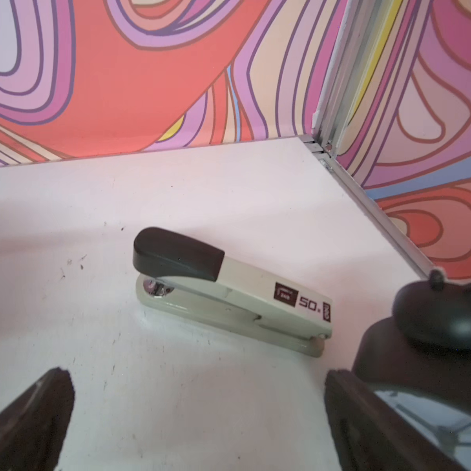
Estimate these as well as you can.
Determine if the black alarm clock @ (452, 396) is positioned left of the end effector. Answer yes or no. No
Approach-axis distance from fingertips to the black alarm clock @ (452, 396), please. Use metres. 0.006
